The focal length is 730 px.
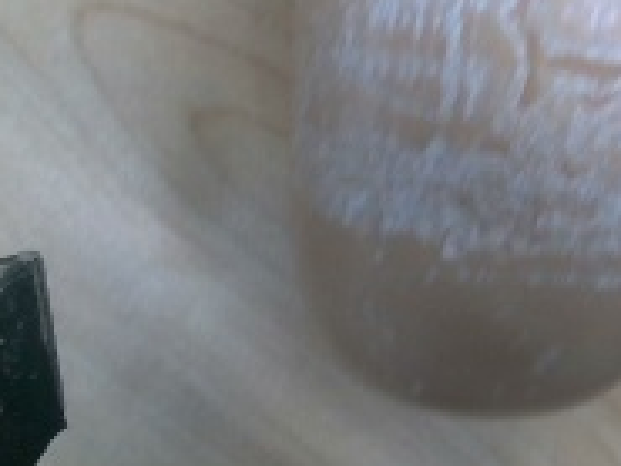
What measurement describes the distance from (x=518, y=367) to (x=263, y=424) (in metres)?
0.064

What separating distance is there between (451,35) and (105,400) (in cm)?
9.3

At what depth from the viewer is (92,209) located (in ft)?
0.394

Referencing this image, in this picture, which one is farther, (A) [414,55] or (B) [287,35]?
(B) [287,35]

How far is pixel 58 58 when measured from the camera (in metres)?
0.112

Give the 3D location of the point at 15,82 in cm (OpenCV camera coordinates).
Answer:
(-4.4, -2.3, 11.4)

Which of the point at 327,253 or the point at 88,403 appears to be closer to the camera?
the point at 327,253

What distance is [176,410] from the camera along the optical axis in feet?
0.434

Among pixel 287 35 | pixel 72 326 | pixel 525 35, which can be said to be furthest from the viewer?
pixel 72 326

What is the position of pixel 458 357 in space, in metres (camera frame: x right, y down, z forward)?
(0.016, 0.014, 0.079)

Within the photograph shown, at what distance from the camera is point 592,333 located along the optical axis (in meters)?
0.080

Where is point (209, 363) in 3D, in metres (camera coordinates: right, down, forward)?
(-0.017, 0.023, 0.128)

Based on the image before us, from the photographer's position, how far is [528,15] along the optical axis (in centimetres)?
7.2

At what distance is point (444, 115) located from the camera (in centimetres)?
7.2

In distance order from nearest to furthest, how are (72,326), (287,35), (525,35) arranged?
(525,35), (287,35), (72,326)

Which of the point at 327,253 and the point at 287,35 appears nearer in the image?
the point at 327,253

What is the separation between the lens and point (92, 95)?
0.114 metres

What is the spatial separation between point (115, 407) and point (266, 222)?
4.6 centimetres

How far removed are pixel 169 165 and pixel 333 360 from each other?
0.042 meters

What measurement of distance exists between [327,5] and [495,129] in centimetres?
2.2

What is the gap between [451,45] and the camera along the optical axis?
72mm

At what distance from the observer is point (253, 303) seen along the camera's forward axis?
0.403ft
